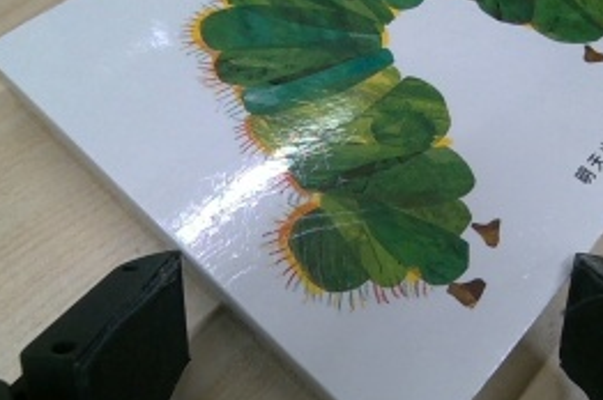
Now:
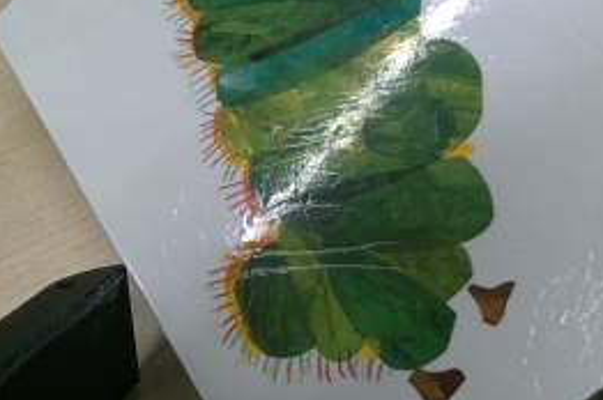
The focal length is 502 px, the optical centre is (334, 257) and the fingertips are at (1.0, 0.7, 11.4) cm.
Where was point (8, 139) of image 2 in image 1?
[20, 139]
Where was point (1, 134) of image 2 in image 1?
[12, 136]
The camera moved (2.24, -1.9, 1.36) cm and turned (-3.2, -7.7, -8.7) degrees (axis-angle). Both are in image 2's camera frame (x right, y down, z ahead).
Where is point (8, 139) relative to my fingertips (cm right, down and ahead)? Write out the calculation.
Same point in image 1: (20, 139)
Lens distortion: small
With the camera's turn undone = (20, 139) rotated by (3.2, 7.7, 8.7) degrees = (124, 79)
Parallax in x = 124 - 8 = 116 px
Pixels from centre = 124 - 334 = -210 px
Depth = (focal length * move right - pixels from centre * move ahead) / parallax = (502 * 2.24 - (-210) * 1.36) / 116 = (1124.48 - (-285.6)) / 116 = 1410.08 / 116 = 12.2 cm
Right of the camera = (x - centre x) * depth / focal length = (8 - 334) * 12.2 / 502 = -7.9 cm
Down from the camera = (y - centre y) * depth / focal length = (139 - 257) * 12.2 / 502 = -2.9 cm
From the fingertips = (right, down, depth) - fingertips = (-7.9, -2.9, 12.2) - (1.0, 0.7, 11.4) = (-8.9, -3.6, 0.8) cm
Between the fingers? no
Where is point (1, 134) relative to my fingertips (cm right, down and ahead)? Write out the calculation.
Same point in image 1: (12, 136)
Lens distortion: small
With the camera's turn undone = (12, 136) rotated by (3.2, 7.7, 8.7) degrees = (118, 75)
Parallax in x = 118 - 1 = 117 px
Pixels from centre = 118 - 334 = -216 px
Depth = (focal length * move right - pixels from centre * move ahead) / parallax = (502 * 2.24 - (-216) * 1.36) / 117 = (1124.48 - (-293.76)) / 117 = 1418.24 / 117 = 12.1 cm
Right of the camera = (x - centre x) * depth / focal length = (1 - 334) * 12.1 / 502 = -8.0 cm
Down from the camera = (y - centre y) * depth / focal length = (134 - 257) * 12.1 / 502 = -3.0 cm
From the fingertips = (right, down, depth) - fingertips = (-8.0, -3.0, 12.1) - (1.0, 0.7, 11.4) = (-9.0, -3.7, 0.7) cm
Between the fingers? no
